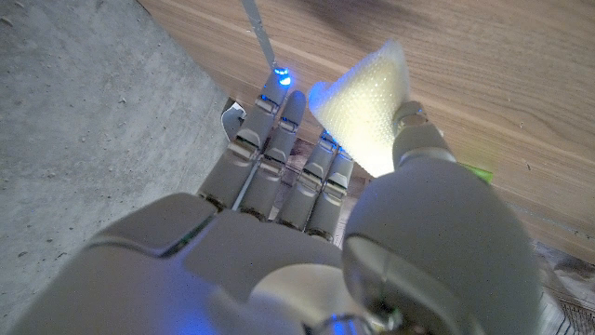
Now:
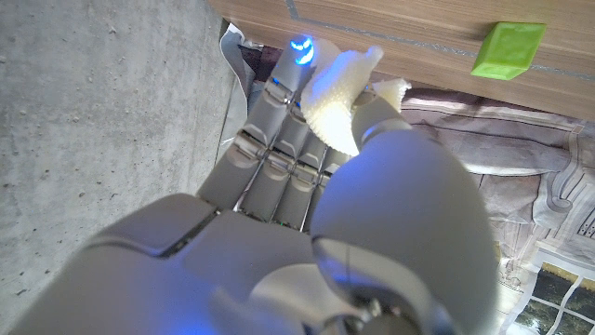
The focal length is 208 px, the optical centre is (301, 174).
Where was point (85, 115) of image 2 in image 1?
[64, 172]
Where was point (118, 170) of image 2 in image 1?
[78, 227]
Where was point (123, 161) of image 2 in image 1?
[87, 218]
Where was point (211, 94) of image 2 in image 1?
[202, 157]
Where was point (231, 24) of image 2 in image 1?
[236, 103]
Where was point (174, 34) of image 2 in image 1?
[180, 106]
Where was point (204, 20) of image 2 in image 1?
[211, 97]
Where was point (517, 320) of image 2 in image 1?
out of view
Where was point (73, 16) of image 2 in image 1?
[89, 88]
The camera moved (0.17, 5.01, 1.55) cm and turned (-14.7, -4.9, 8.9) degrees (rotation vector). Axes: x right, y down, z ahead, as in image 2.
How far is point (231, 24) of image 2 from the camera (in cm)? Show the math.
Match in image 1: (236, 103)
Lens distortion: small, but non-square pixels can throw off triangulation
Depth by eye ≈ 57.6 cm
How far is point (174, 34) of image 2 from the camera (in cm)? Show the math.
Match in image 1: (180, 106)
Lens distortion: small, but non-square pixels can throw off triangulation
Depth by eye ≈ 44.0 cm
